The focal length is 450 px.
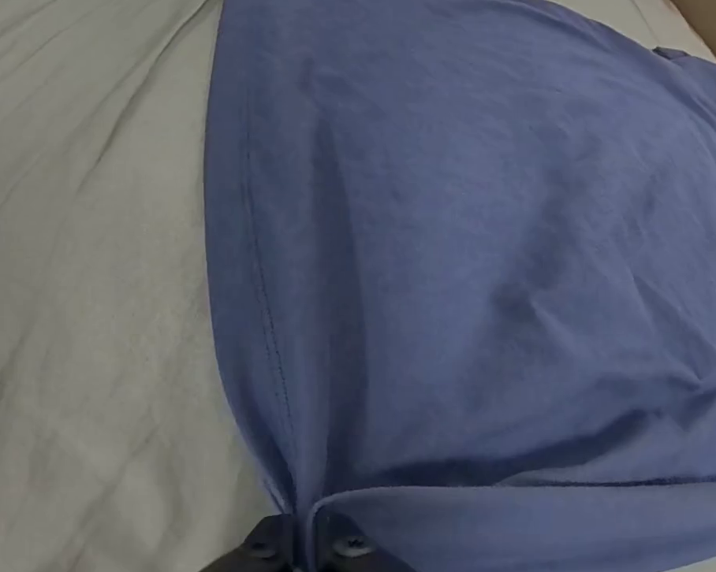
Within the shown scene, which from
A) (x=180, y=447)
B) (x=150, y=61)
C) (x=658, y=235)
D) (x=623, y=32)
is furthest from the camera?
(x=623, y=32)

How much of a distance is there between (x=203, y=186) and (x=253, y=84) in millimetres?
72

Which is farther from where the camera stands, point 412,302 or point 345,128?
point 345,128

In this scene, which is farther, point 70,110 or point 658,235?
point 658,235

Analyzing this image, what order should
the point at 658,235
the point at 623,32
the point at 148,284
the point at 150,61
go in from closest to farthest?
the point at 148,284
the point at 150,61
the point at 658,235
the point at 623,32

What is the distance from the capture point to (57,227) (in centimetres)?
15.2

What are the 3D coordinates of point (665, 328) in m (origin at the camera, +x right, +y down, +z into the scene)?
(0.180, 0.020, 0.224)

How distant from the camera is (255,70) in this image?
0.218 meters

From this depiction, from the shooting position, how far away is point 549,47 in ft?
1.057

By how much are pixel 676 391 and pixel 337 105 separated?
0.792 feet

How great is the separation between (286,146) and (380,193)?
0.159ft

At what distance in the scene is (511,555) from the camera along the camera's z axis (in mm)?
152

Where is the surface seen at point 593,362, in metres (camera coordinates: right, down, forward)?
(0.115, 0.034, 0.198)

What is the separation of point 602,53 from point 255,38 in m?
0.324

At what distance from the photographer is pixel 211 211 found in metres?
0.173

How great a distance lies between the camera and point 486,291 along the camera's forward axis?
19.8cm

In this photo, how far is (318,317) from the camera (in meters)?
0.166

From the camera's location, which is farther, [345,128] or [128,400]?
[345,128]

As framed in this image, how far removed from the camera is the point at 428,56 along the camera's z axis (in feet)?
0.878

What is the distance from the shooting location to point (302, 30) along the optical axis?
9.69 inches

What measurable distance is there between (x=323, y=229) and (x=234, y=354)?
0.067 meters

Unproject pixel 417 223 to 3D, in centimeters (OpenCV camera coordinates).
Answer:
(2.8, -2.9, 20.5)

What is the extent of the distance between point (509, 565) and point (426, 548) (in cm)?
4.3
